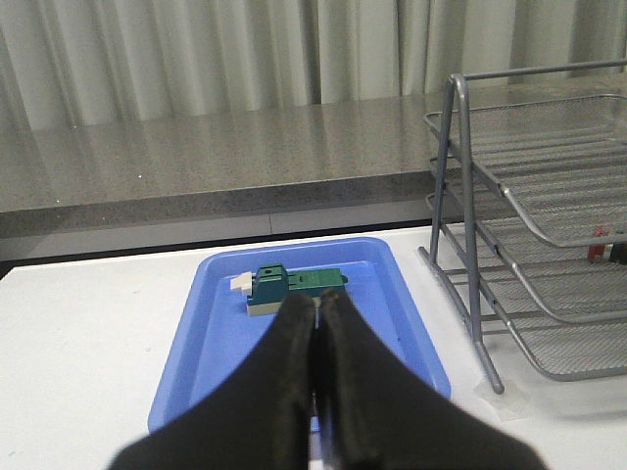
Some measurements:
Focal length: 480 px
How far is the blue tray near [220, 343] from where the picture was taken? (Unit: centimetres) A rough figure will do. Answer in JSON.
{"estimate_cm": 54}
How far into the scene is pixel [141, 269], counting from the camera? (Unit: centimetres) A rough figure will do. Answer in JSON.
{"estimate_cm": 72}
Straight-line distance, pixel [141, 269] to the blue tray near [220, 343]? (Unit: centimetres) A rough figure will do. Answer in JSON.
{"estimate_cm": 24}
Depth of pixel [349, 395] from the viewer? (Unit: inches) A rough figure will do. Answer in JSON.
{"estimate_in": 3}
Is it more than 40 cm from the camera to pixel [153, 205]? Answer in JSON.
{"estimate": true}
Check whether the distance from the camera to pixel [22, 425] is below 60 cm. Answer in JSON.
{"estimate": true}
